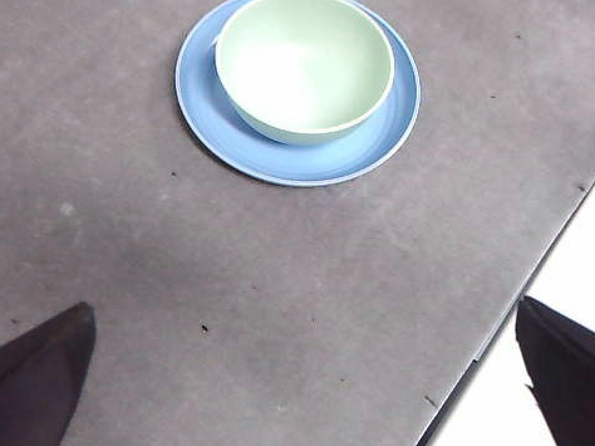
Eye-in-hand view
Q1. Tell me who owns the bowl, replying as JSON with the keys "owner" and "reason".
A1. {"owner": null, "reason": "The photo doesn't show who owns the bowl, so I can't tell."}

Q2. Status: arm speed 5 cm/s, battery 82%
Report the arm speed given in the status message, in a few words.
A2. 5 cm/s

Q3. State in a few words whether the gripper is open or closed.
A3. The gripper is open.

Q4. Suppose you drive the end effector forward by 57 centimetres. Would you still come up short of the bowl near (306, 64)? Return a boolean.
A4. False

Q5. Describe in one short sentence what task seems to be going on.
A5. The gripper seems to be handling dishes, perhaps stacking or unstacking a bowl and a plate.

